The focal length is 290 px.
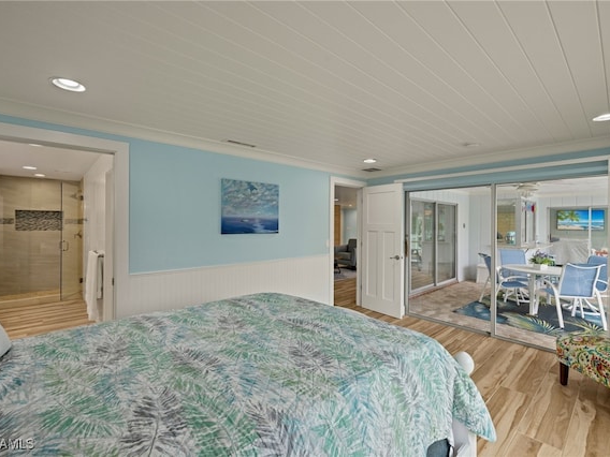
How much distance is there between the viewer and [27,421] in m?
0.94

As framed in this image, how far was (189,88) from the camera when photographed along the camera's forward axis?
190 cm

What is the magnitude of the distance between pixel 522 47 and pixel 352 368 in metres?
1.74

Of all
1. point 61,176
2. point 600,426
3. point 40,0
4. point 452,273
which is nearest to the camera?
point 40,0

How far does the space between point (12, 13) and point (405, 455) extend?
249cm

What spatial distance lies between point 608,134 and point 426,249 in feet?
11.4

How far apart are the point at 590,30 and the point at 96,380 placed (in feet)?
8.60

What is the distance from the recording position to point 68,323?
13.3ft

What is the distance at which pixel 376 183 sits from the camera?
4.94 meters

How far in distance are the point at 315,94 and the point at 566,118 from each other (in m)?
2.13

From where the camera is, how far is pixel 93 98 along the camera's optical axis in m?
2.05

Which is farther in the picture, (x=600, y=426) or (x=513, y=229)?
(x=513, y=229)

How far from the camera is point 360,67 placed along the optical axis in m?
1.62

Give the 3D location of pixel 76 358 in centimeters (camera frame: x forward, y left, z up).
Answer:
(139, 109, -62)

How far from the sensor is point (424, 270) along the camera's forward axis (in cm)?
602

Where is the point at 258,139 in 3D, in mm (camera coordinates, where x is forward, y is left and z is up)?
(3073, 490, 930)

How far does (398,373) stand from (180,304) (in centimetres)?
240

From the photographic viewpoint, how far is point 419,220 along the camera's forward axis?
18.9 feet

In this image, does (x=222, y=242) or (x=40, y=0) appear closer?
(x=40, y=0)

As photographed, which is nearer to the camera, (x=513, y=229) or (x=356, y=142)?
(x=356, y=142)

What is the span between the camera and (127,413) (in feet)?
3.25

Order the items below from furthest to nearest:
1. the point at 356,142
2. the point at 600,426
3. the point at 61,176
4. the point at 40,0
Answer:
the point at 61,176
the point at 356,142
the point at 600,426
the point at 40,0

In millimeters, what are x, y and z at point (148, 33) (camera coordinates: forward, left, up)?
(1339, 715, 893)
